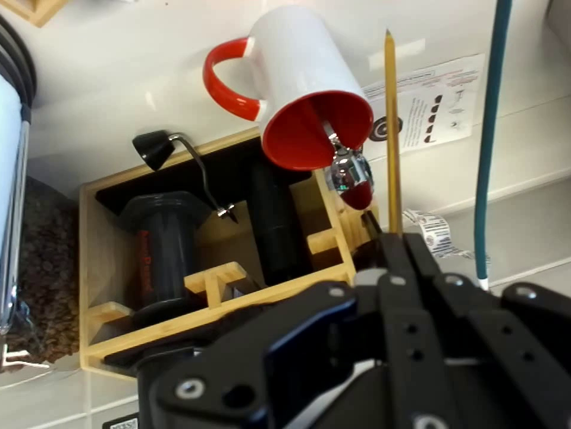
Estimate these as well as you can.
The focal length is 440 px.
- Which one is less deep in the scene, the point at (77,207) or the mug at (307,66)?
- The mug at (307,66) is closer.
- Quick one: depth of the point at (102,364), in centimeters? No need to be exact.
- It's about 40 centimeters away.
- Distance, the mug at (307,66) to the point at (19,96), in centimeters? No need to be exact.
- That's roughly 22 centimeters.
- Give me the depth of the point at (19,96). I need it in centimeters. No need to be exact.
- About 35 centimeters from the camera.
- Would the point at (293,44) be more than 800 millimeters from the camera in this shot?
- nope
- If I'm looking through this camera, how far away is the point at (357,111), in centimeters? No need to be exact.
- 35 centimeters.
